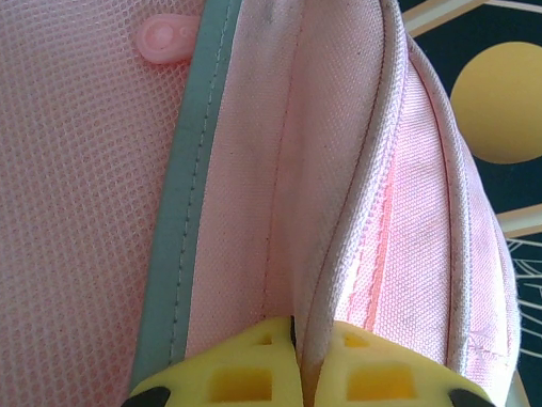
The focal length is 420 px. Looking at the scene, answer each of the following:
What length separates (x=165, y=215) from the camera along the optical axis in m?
0.096

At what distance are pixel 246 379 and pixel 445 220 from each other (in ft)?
0.214

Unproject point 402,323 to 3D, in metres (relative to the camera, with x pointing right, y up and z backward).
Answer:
(0.031, -0.028, -0.097)

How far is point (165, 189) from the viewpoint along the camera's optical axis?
98mm

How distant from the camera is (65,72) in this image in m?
0.107

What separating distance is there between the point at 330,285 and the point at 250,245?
0.091 feet

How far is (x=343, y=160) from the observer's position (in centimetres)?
8.3

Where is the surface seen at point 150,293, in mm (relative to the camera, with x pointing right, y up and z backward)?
(-26, -19, -92)

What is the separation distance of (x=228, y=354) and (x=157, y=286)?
0.083 ft

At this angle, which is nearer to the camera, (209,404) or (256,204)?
(209,404)

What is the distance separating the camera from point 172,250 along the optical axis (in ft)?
0.309

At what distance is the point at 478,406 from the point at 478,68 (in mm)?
664

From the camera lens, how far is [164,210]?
9.6cm

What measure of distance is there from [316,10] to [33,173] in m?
0.078

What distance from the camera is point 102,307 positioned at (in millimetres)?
97

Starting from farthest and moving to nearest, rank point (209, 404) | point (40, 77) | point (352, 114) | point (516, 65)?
point (516, 65), point (40, 77), point (352, 114), point (209, 404)

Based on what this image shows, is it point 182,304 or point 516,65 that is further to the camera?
point 516,65

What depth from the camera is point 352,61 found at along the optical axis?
9.0 centimetres

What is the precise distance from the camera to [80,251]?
0.099 meters

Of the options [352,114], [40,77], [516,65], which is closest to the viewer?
[352,114]

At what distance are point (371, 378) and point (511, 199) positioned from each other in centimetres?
66.0

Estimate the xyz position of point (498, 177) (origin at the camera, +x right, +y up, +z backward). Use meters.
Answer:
(0.353, 0.040, -0.632)

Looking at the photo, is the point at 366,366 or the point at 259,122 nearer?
the point at 366,366
